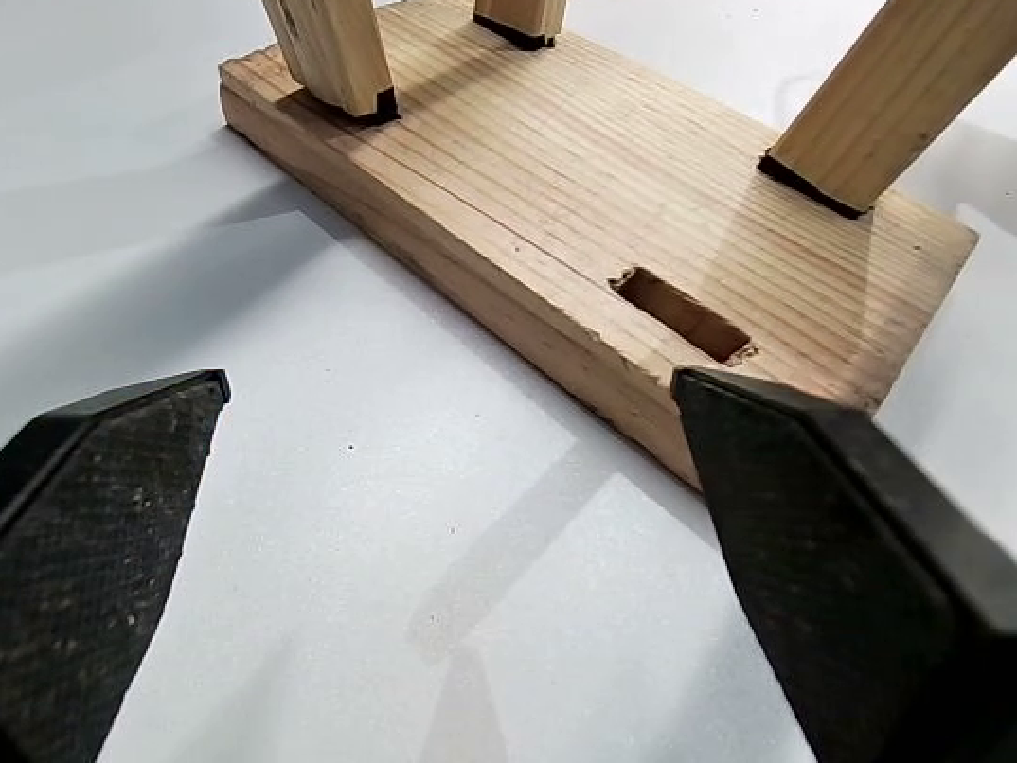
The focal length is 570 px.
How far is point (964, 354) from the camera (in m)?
0.19
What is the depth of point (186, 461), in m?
0.09
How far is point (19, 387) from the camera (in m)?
0.16
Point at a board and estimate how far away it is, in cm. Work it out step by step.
Position in the image: (567, 175)
Opposite edges: (232, 60), (891, 385)
Apparent size = √((891 − 232)² + (385 − 60)²) = 735 px
Real size ≈ 24.2 cm
Depth = focal length × real size / apparent size = 570 × 24.2 / 735 = 18.8 cm
